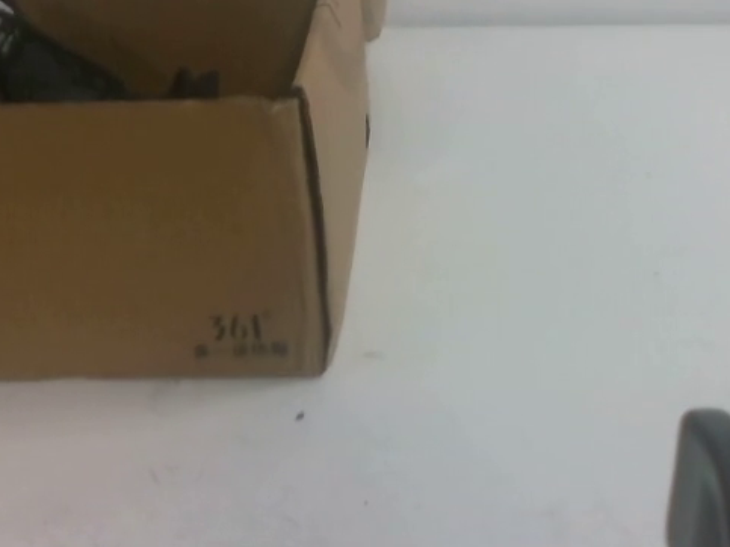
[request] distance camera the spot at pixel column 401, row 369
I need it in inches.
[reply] 14.7 in.
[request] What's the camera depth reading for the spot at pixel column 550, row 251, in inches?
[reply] 17.6 in.
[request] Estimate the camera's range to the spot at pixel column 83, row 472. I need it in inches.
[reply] 13.1 in.
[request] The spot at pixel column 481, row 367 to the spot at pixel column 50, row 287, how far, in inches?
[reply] 6.7 in.
